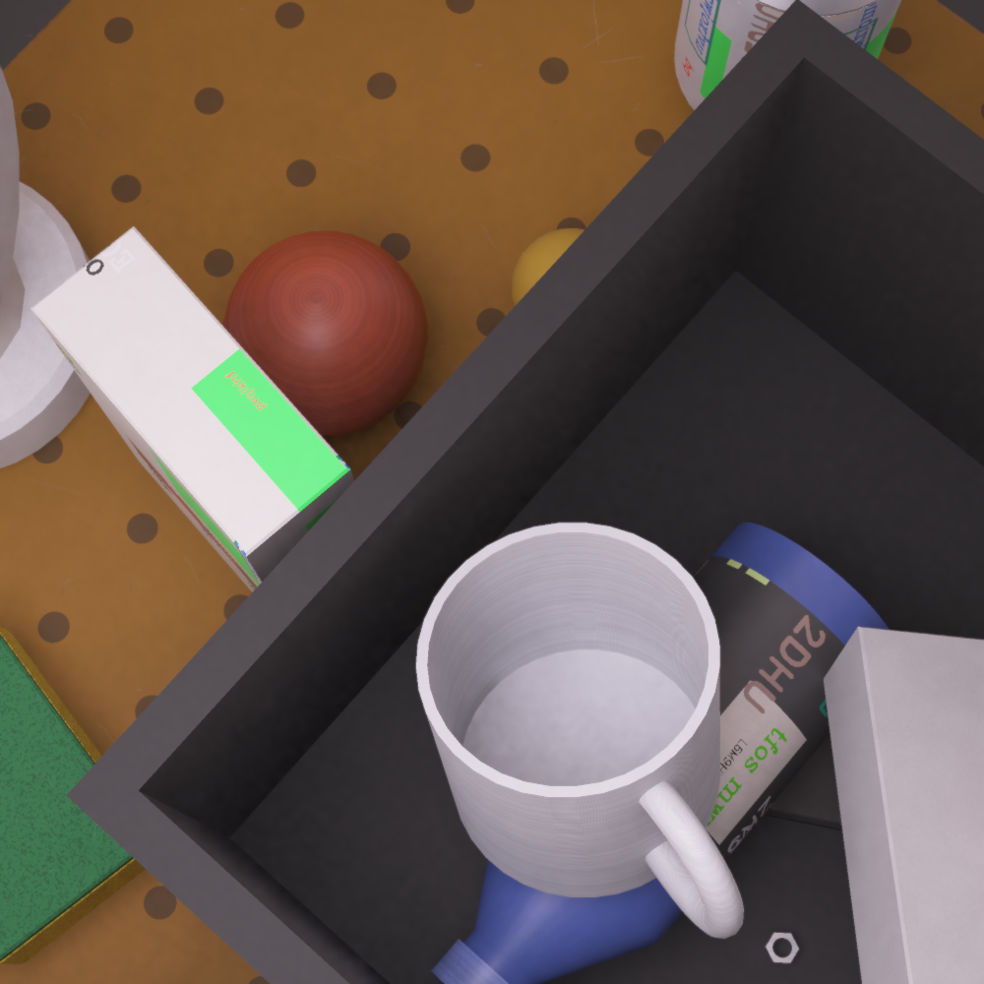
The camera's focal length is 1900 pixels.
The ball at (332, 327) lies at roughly 0.627 m from the camera.
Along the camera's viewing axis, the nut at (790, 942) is 0.636 m out.
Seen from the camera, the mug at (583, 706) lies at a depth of 0.586 m.
